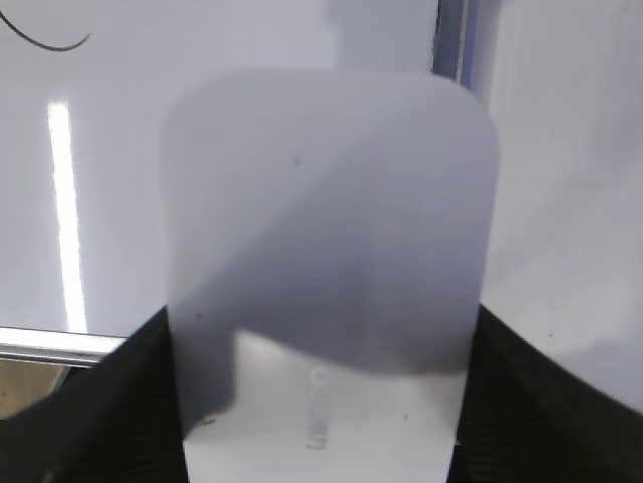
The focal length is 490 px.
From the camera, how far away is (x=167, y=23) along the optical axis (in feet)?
0.804

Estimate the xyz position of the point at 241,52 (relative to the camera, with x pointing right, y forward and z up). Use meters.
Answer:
(-0.041, 0.245, 0.084)

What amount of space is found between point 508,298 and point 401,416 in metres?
0.182

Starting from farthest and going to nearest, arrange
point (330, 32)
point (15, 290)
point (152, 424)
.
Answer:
point (15, 290) → point (330, 32) → point (152, 424)

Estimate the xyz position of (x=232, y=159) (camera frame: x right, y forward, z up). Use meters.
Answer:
(-0.017, 0.092, 0.012)

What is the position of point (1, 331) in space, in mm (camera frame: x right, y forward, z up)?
(-188, 290, -63)

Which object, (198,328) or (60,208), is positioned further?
(60,208)

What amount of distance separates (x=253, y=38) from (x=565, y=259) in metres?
0.195

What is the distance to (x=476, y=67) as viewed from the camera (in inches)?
9.43

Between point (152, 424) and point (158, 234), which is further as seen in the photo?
point (158, 234)

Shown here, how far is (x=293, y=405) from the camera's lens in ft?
0.345

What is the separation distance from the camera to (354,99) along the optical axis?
0.293 feet

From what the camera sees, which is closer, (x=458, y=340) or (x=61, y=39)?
(x=458, y=340)

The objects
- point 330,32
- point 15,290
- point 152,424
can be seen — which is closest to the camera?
point 152,424

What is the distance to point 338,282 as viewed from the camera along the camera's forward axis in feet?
0.320

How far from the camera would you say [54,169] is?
0.269m

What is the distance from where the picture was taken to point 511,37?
0.235m

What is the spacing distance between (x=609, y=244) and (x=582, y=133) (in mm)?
60

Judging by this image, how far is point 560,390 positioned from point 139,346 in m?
0.073

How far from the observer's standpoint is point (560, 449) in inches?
2.75

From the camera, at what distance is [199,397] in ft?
0.346

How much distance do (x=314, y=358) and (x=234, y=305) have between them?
20mm
